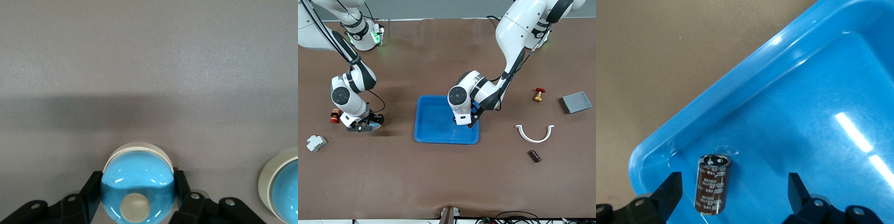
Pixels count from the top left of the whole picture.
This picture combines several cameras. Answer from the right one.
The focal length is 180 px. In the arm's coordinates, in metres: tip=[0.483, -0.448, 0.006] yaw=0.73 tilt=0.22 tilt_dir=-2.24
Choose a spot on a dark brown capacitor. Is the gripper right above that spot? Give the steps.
Dark brown capacitor: pixel (713, 185)
Spot straight below the gripper: (738, 176)
Offset right in the image ≈ -0.014 m
Offset up in the image ≈ 0.004 m
Image right, in the arm's axes = (cos(yaw), sin(yaw)) = (cos(0.73), sin(0.73)) = (0.745, 0.667)
Image up, in the arm's axes = (-sin(yaw), cos(yaw)) = (-0.667, 0.745)
Move = offset right × image right + offset up × image up = -0.014 × (0.745, 0.667) + 0.004 × (-0.667, 0.745) = (-0.013, -0.006) m
Goal = tip + move = (0.483, -0.448) + (-0.013, -0.006) = (0.470, -0.454) m
Distance to move = √((-0.013)² + (-0.006)²) = 0.014 m
Lined up (within 0.02 m)? 0.014 < 0.02, so yes
